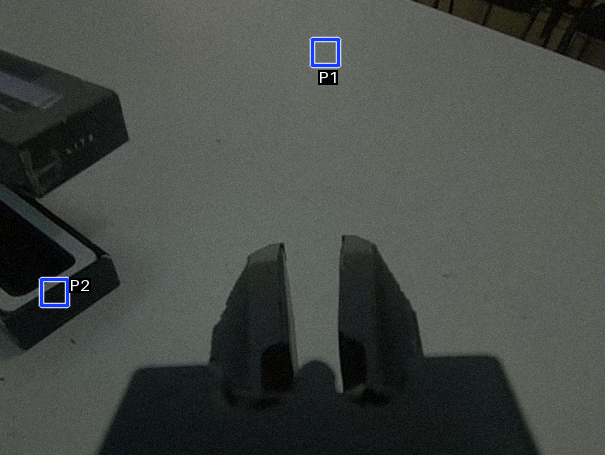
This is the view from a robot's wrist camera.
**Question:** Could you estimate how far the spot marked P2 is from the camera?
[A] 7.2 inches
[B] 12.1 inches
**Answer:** [A] 7.2 inches

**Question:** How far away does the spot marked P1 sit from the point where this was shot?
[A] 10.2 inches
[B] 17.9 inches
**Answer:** [B] 17.9 inches

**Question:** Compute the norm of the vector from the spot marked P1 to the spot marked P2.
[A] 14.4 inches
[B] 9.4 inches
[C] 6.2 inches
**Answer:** [A] 14.4 inches

